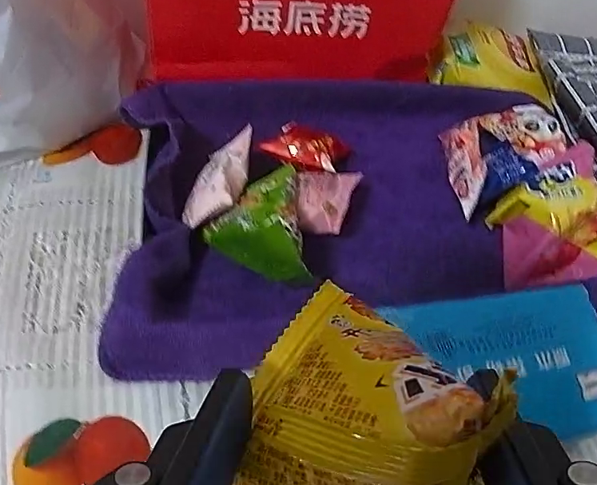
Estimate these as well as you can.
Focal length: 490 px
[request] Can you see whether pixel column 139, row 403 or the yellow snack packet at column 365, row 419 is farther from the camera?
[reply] Pixel column 139, row 403.
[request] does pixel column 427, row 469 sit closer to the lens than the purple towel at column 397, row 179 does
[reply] Yes.
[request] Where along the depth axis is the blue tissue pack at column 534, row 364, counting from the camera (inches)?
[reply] 8.4 in.
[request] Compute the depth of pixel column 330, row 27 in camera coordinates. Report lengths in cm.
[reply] 33.9 cm.
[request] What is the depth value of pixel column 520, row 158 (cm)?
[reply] 32.5 cm.
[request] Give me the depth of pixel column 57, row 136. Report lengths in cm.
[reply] 33.9 cm.
